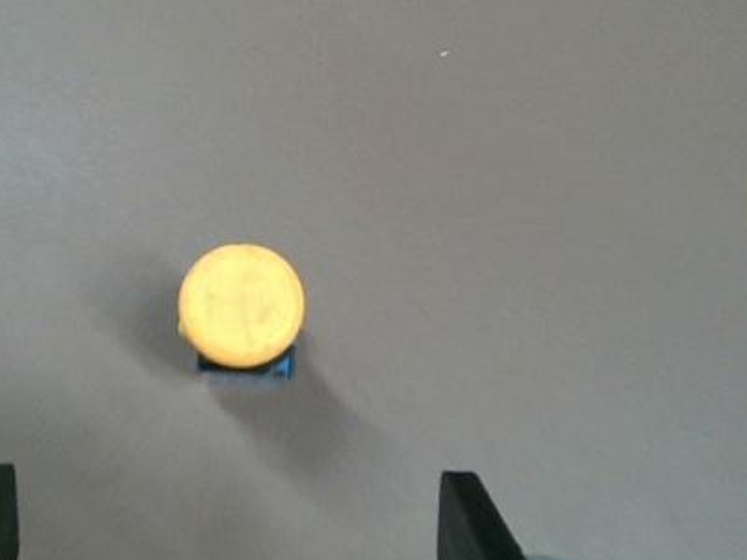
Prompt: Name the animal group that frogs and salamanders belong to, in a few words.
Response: amphibians

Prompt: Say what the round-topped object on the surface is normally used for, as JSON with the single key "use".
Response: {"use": "being pressed to operate a switch or send a signal"}

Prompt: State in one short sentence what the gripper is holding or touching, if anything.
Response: The gripper isn't visibly holding or touching anything.

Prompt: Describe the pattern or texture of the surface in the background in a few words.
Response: plain, mostly smooth grey

Prompt: Find: distance between gripper tips and the button at (241, 305). I need it in mm.
Response: 66 mm

